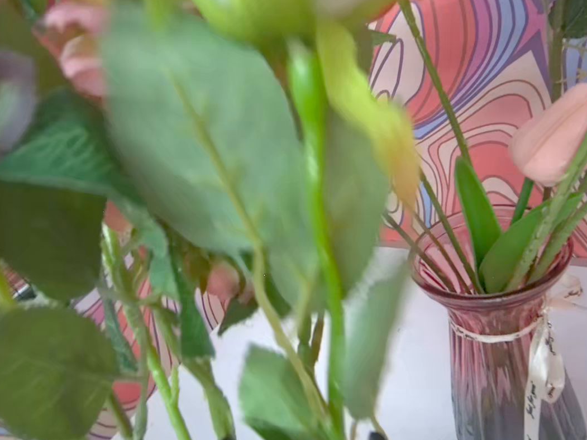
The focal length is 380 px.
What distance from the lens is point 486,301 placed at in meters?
0.222

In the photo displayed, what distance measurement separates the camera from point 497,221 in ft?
0.760

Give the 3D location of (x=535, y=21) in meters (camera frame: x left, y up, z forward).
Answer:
(-0.267, 0.204, 0.425)

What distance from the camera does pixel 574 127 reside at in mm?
160

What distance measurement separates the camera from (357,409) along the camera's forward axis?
86mm

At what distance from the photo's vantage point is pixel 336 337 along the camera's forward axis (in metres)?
0.081

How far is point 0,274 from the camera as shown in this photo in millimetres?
78

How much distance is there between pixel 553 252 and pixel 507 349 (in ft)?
0.248

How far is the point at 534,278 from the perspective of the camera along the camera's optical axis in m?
0.217

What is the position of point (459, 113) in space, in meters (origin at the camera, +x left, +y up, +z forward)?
(-0.231, 0.137, 0.527)

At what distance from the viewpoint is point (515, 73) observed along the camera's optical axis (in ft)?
1.515

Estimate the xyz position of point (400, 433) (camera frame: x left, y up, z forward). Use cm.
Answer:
(-11.4, -21.5, 39.0)

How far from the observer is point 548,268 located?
21.5 centimetres
